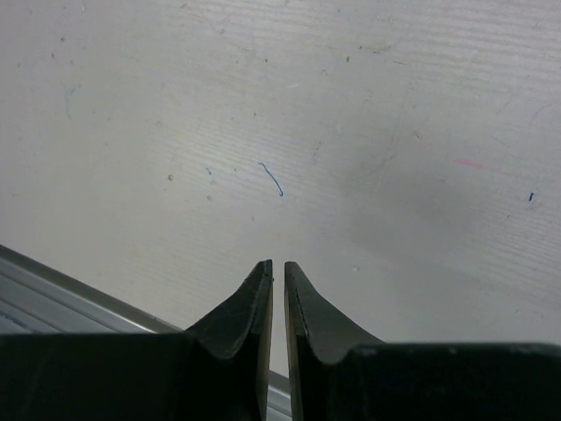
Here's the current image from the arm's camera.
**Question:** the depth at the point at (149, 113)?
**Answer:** Roughly 25.5 cm

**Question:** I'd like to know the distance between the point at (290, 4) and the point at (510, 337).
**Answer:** Roughly 21.3 cm

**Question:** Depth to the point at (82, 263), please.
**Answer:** Roughly 31.6 cm

